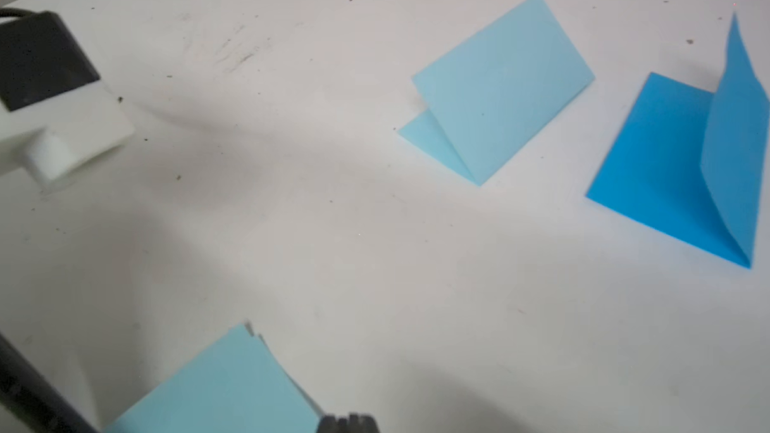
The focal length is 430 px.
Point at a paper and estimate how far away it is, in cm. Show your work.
Location: (505, 80)
Endpoints: (454, 48), (534, 135)
Size in pixels = sqrt((534 - 454)^2 + (135 - 48)^2) = 118 px
Actual size: about 6.3 cm
Distance from the camera = focal length * actual size / size in pixels = 430 * 6.3 / 118 = 23.0 cm
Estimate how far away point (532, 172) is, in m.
0.220
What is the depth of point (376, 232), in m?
0.203
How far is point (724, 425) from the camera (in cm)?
14.0
